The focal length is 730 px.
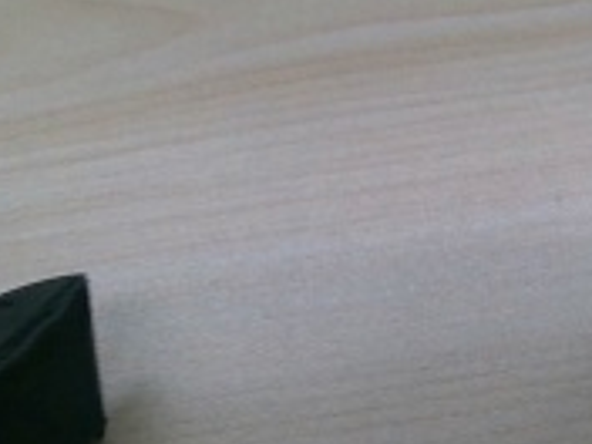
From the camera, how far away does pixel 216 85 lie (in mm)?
136

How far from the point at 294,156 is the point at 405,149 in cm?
1.9

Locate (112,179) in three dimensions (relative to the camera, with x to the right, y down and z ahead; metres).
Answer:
(-0.031, -0.007, 0.128)

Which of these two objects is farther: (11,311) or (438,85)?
(438,85)

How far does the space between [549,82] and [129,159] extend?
7.6 centimetres

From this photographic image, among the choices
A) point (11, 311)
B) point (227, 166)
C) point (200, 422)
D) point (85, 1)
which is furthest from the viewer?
point (85, 1)

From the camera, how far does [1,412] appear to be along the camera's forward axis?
71mm

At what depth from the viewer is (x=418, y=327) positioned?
110 mm

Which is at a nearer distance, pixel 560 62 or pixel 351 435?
pixel 351 435

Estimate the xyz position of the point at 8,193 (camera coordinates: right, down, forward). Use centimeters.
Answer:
(-4.8, -0.5, 12.8)

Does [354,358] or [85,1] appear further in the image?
[85,1]

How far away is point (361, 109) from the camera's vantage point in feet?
0.43

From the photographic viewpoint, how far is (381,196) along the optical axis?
12.2 centimetres

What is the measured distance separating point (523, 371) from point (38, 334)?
0.07m

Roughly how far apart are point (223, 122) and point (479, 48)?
49mm

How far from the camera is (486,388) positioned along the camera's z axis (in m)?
0.10

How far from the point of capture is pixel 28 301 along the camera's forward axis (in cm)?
8.5

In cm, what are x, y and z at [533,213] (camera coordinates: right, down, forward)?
(3.9, -0.1, 11.8)

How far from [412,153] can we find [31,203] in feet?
0.21

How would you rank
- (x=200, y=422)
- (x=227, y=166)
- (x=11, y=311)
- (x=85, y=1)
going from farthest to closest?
1. (x=85, y=1)
2. (x=227, y=166)
3. (x=200, y=422)
4. (x=11, y=311)

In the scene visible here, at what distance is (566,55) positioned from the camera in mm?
134

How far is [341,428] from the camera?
10.3 cm

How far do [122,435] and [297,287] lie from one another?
1.34 inches
